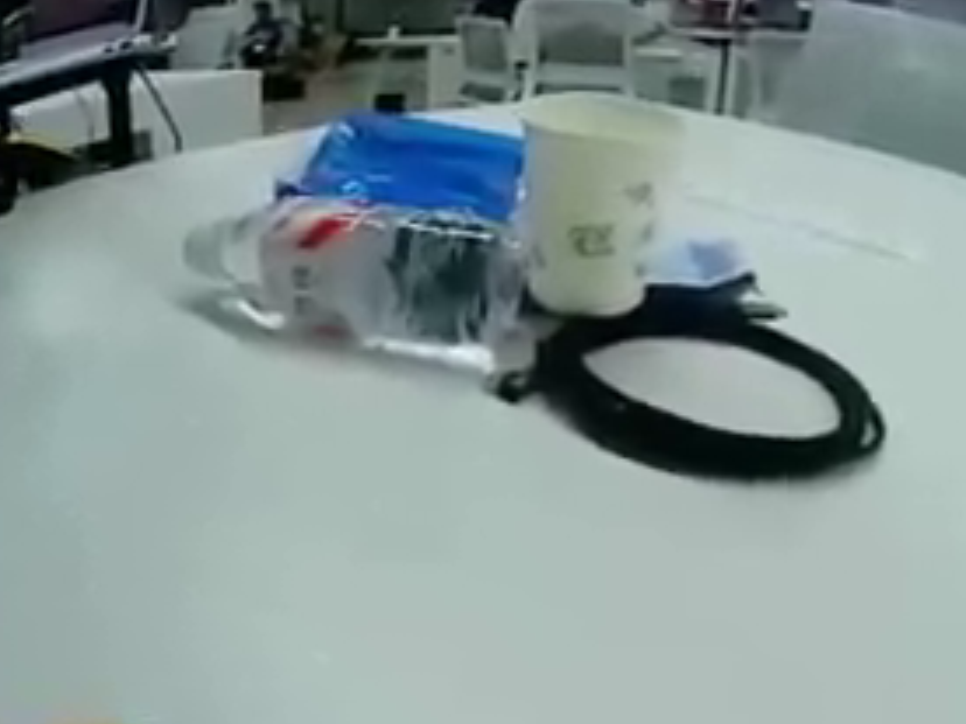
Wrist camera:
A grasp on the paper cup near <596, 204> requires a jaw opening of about 2.4 in.
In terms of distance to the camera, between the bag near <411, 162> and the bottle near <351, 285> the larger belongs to the bag.
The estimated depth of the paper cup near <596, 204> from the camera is 11.3 in.
